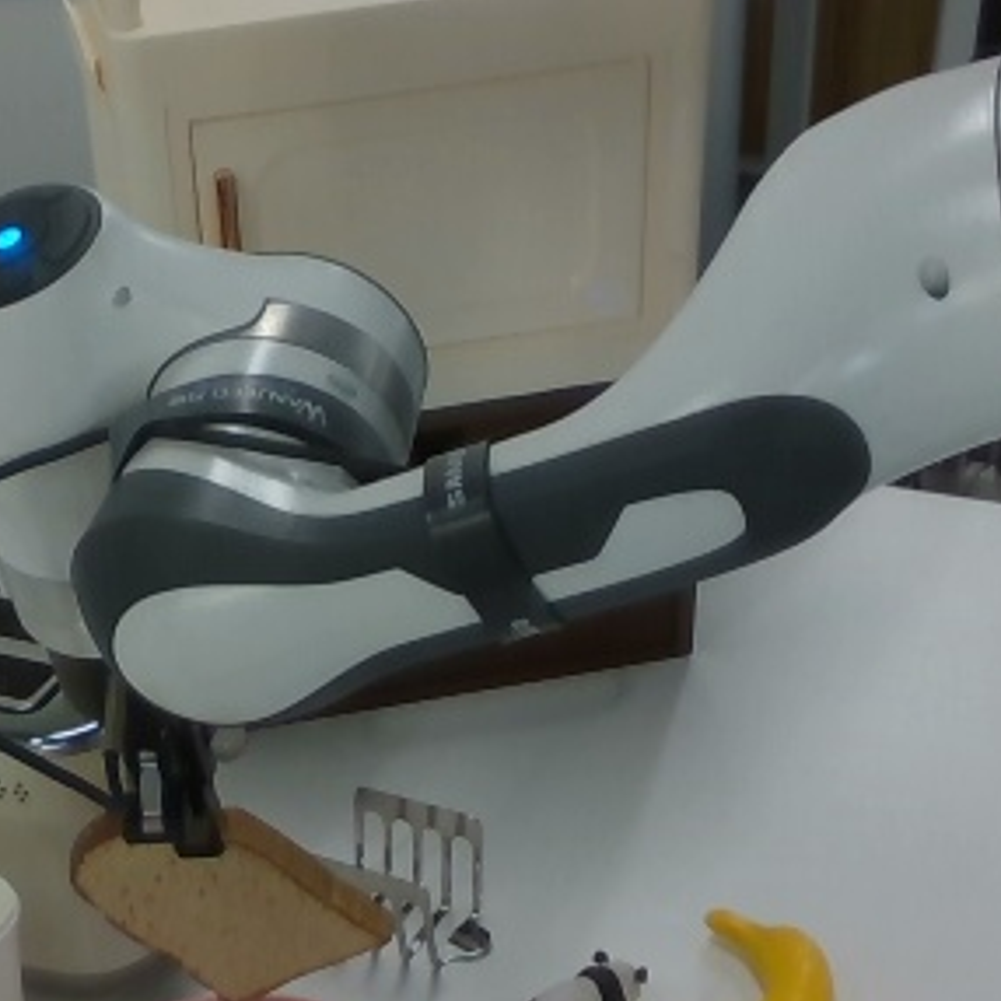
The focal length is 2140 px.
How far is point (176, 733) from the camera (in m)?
0.91
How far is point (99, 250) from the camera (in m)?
0.73
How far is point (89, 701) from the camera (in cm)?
88.1
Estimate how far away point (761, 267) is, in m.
0.62
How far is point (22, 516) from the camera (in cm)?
79.2
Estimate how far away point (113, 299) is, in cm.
72.8
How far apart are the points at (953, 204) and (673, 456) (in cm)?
10.3
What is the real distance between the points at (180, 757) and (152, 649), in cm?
22.9
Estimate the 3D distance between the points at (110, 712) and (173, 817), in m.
0.06
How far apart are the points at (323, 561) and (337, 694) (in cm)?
6.3
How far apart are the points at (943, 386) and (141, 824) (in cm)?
40.3
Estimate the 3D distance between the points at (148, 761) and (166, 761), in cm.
0.9
